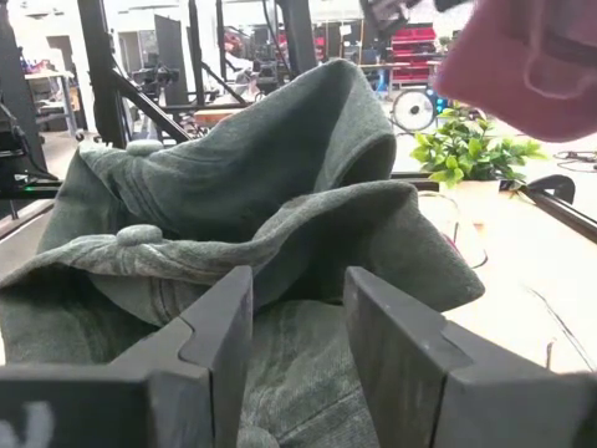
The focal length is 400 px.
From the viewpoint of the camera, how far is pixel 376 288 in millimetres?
91

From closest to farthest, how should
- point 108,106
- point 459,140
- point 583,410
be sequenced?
point 583,410
point 459,140
point 108,106

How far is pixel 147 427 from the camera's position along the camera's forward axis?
0.034 metres

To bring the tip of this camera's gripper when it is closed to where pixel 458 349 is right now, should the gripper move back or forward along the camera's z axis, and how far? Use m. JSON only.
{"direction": "back", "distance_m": 0.043}

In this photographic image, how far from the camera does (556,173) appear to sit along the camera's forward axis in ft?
2.379

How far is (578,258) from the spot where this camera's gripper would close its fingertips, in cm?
54.1

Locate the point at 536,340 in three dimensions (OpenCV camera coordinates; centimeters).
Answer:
(21.0, 10.3, 37.8)

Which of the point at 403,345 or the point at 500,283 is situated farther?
the point at 500,283

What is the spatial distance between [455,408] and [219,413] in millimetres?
36

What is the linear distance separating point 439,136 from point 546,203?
23.3cm

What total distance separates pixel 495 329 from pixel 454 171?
0.243 m

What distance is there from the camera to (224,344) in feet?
0.216

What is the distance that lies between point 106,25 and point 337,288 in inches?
27.78

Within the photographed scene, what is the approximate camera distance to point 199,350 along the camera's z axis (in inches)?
2.42

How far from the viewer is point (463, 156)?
0.571m

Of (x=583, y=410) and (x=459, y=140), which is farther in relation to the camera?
(x=459, y=140)

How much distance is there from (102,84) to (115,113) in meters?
0.056

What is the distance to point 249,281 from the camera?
3.69 inches

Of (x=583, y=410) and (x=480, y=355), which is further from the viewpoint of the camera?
(x=480, y=355)

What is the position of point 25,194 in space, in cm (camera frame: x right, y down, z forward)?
(-58.4, -6.3, 80.6)

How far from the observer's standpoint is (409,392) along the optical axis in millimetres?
71

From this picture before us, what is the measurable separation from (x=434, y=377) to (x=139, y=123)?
0.836 meters

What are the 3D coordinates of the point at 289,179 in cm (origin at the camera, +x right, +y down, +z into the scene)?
(-0.5, -2.1, 18.9)

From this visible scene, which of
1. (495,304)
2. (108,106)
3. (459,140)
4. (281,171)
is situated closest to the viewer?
(281,171)

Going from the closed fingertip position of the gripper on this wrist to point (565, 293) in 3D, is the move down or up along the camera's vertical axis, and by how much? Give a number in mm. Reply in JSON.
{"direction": "down", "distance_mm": 55}

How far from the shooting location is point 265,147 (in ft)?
0.604

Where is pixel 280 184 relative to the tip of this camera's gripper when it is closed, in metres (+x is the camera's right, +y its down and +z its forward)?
(-0.008, -0.037, 0.079)
